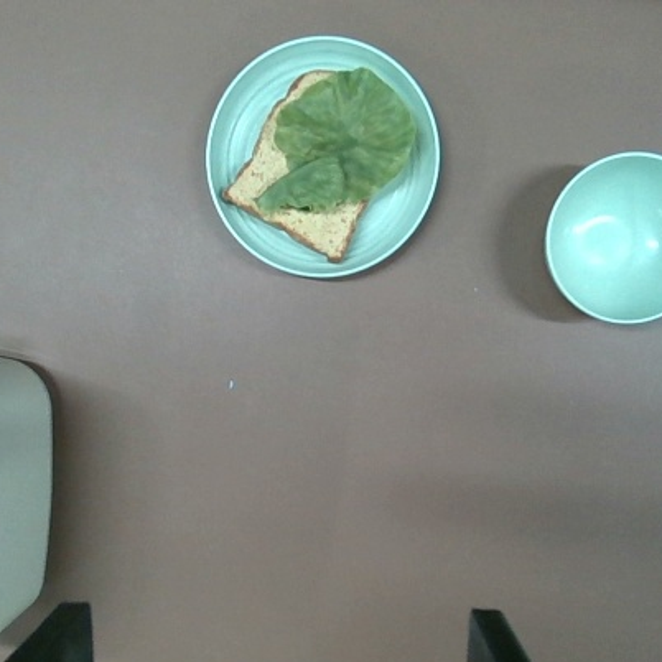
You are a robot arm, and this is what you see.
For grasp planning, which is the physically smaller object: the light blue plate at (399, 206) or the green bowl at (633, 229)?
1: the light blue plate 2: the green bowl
2
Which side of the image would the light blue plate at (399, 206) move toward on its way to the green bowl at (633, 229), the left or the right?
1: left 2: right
2
